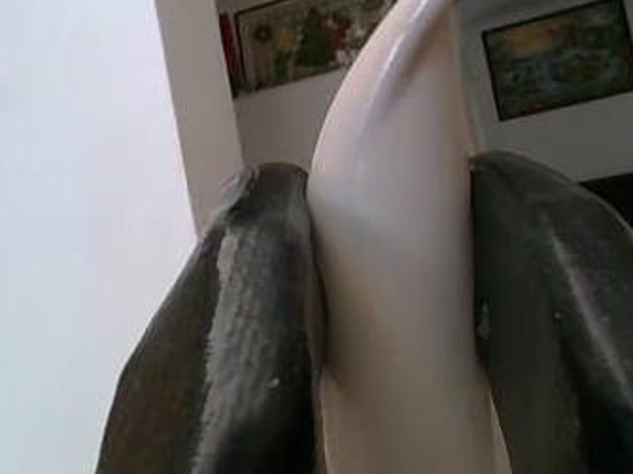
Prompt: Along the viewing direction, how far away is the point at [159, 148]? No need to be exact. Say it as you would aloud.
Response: thirty-three inches

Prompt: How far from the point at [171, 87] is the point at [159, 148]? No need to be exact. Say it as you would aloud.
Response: three inches

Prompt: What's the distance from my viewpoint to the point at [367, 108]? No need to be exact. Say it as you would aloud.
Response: three inches

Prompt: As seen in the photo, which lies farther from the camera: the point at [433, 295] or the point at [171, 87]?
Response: the point at [171, 87]

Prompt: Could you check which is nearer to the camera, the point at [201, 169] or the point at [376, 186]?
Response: the point at [376, 186]

